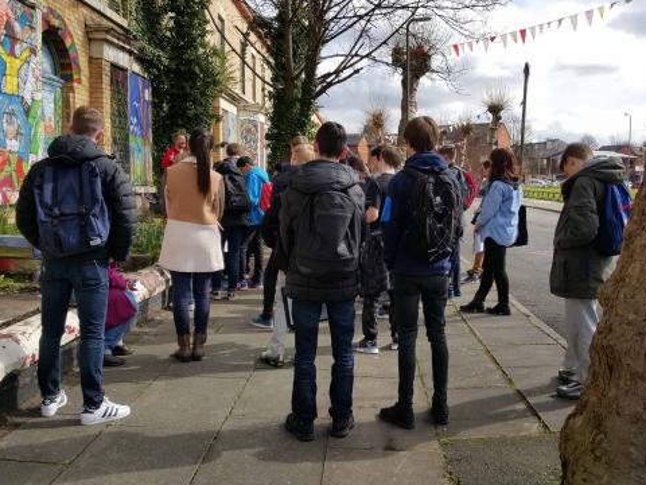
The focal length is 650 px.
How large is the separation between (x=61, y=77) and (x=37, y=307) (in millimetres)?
6328

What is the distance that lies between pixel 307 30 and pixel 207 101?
2.91m

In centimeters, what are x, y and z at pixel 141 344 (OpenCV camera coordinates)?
(-165, 93, 605)

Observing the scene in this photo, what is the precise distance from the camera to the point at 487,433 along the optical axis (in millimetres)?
3987

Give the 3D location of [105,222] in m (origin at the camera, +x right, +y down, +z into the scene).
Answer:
(-1.32, -0.12, 4.04)

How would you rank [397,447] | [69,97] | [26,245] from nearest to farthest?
[397,447] → [26,245] → [69,97]

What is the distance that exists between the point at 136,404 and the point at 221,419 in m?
0.67

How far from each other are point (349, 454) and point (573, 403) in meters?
1.77

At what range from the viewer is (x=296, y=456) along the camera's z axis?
145 inches

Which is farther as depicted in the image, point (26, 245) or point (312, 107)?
point (312, 107)

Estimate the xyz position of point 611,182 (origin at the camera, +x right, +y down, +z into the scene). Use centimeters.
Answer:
(203, -42, 446)

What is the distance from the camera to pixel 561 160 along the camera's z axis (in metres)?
5.04

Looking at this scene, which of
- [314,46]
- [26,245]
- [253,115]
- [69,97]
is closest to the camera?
[26,245]

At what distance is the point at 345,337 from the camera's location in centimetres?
398

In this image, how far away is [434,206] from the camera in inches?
157

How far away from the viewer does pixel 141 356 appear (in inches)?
223

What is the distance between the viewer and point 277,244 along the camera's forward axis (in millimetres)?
4245

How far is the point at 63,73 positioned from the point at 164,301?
17.7 ft

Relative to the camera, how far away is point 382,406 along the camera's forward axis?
4.53 meters

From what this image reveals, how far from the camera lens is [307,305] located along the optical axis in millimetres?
3920

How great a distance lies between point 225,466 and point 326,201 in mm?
1581

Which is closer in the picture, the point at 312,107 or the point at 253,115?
the point at 312,107
